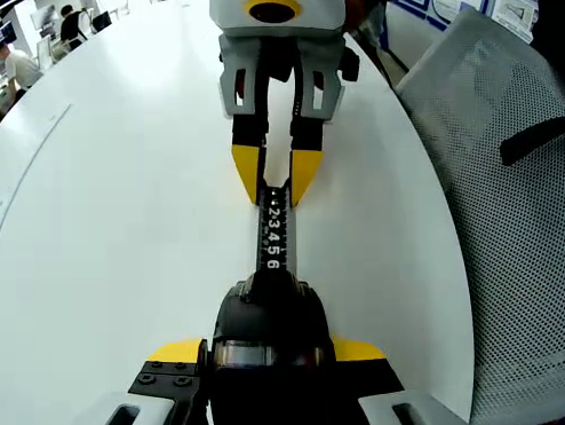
**Let me know the depth of the spot at (439, 390). Reply in plain English.**
Estimated at 0.119 meters.

**Give the depth of the spot at (459, 190) relative to the camera. Reply in plain English.**
About 0.227 meters.

**How far is the spot at (287, 229) from where the picture was taken? Reply in plain English.**
Roughly 0.178 meters.

**Find the depth of the spot at (467, 354). Reply in plain English.**
0.131 meters.

